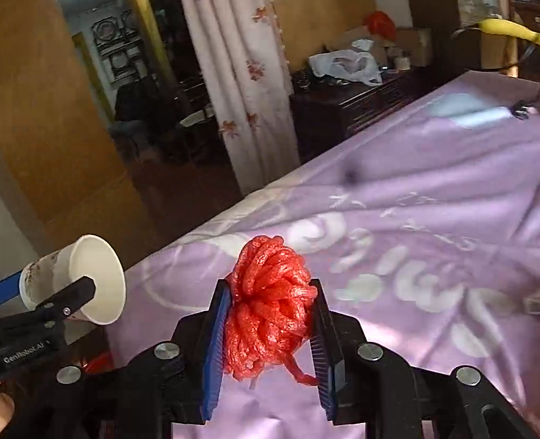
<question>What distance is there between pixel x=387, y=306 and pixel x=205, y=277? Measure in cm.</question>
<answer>Close to 17.9 centimeters.</answer>
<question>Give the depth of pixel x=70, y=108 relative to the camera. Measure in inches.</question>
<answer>Roughly 50.0 inches from the viewpoint.</answer>
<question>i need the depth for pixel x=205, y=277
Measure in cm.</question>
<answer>Roughly 32.9 centimeters from the viewpoint.</answer>
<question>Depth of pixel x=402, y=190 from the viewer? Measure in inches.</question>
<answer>The camera is 14.3 inches from pixel x=402, y=190.</answer>
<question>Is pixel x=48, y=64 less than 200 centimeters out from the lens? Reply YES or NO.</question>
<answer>YES.</answer>
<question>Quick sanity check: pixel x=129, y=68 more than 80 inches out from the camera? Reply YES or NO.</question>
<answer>YES.</answer>
